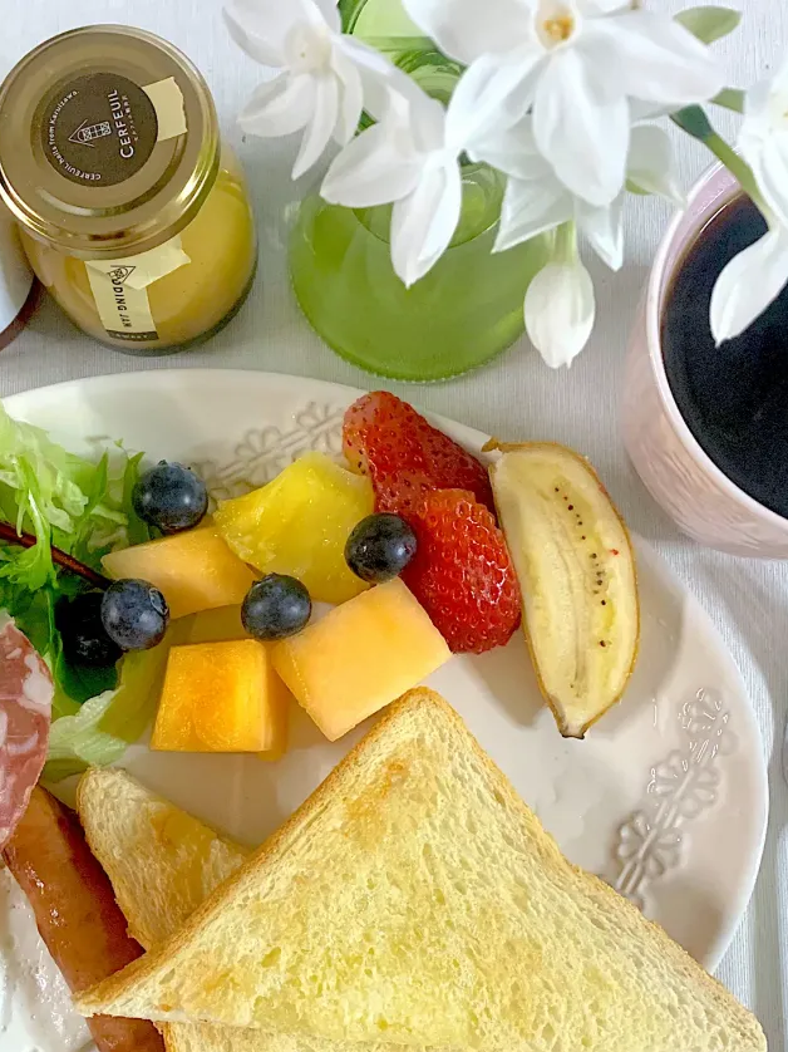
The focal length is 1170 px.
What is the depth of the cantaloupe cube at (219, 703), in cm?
28.8
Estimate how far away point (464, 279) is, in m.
0.273
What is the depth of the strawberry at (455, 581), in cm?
27.9
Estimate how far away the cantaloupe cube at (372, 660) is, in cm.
28.5
